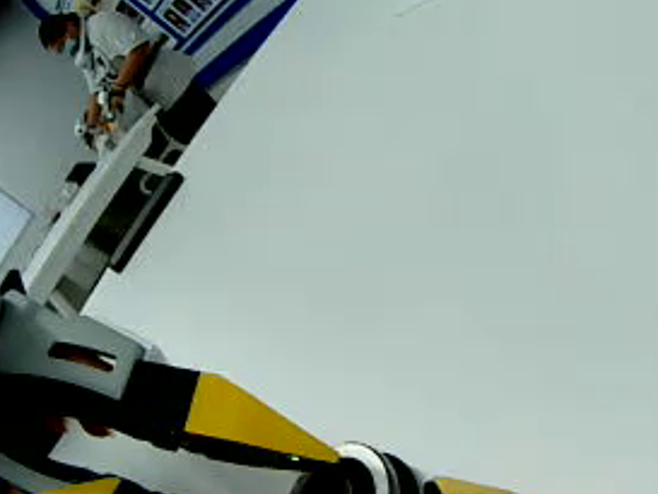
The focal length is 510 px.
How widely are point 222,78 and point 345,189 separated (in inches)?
135.27

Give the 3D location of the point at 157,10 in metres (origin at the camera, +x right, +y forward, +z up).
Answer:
(-1.118, 3.028, 1.598)

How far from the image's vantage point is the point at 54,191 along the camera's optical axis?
3.776m

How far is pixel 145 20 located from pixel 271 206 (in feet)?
11.305

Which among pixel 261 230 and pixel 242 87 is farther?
pixel 242 87

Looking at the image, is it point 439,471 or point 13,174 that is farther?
point 13,174

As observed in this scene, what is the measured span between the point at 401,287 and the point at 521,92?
0.360ft

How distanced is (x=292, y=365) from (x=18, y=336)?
12.1cm

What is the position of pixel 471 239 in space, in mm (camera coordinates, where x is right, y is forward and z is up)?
(55, 193, 3)

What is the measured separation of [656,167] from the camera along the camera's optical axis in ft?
0.468

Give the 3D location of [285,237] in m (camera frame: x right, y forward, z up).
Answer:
(-0.027, 0.314, 0.006)

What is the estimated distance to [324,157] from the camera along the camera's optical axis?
1.135 ft

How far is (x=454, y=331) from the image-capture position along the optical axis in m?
0.171

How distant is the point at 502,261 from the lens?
0.173 meters

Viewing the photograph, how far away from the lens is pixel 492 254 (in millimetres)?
180

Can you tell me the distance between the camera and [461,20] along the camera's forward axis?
31.8 cm

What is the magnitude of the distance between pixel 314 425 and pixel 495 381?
0.077m

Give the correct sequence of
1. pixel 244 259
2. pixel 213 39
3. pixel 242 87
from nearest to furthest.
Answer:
pixel 244 259
pixel 242 87
pixel 213 39

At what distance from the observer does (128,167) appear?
76.80 inches

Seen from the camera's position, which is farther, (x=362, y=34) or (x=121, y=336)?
(x=362, y=34)

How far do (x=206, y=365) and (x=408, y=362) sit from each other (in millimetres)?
149

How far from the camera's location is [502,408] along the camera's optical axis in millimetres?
138

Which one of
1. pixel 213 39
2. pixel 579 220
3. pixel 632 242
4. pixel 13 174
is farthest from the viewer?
pixel 13 174
